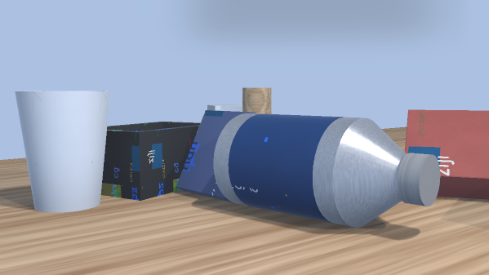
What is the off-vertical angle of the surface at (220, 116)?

27°.

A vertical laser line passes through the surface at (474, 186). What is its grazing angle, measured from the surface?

39°.

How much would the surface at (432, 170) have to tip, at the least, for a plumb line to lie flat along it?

0°.

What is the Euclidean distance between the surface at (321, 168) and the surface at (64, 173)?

18.5 cm.

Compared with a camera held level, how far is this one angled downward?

6°.

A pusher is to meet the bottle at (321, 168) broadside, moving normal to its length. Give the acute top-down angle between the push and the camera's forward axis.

43°.

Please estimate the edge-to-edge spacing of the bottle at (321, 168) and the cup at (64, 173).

8.8 cm.

